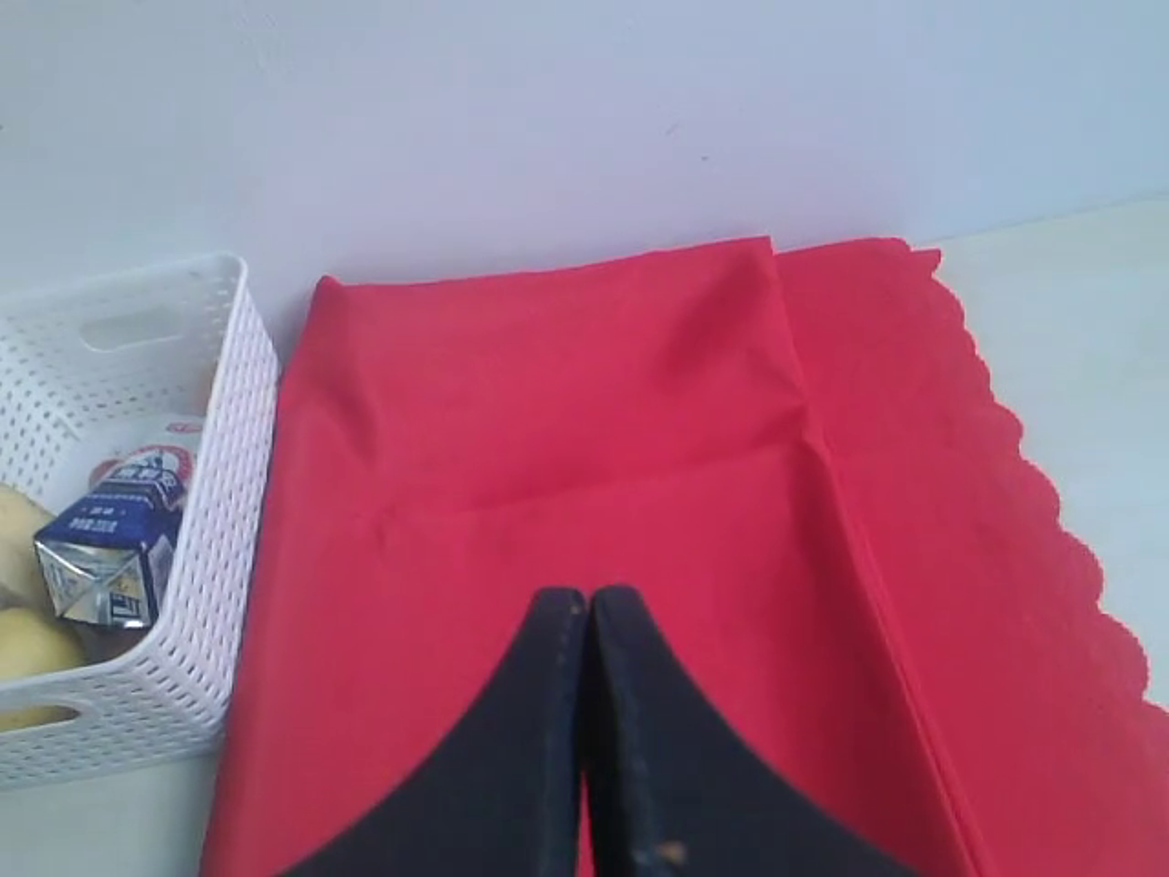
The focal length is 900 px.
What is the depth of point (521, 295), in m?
0.456
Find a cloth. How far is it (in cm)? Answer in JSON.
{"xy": [749, 433], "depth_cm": 40.1}
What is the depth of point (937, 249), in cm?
46.7
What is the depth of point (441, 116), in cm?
39.9
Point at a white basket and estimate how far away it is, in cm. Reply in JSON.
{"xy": [103, 351], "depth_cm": 45.6}
